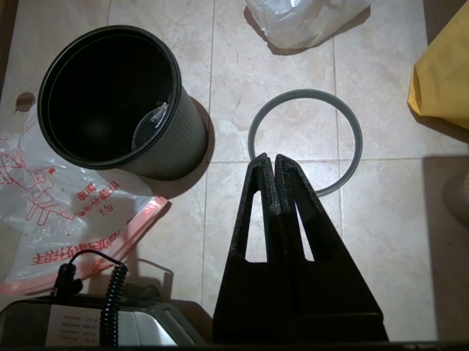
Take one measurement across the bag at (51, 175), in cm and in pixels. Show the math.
Real size ≈ 32.2 cm
Edge pixels: (26, 120), (84, 248)
Size in pixels = √((84 - 26)² + (248 - 120)²) = 141 px
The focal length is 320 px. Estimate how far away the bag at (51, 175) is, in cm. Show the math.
Distance from the camera = focal length · real size / size in pixels = 320 · 32.2 / 141 = 73.1 cm
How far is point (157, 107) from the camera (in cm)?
79.1
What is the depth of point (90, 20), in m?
0.881
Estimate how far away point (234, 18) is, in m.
0.809
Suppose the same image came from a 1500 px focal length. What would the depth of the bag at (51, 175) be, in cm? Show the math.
Distance from the camera = focal length · real size / size in pixels = 1500 · 32.2 / 141 = 342.6 cm
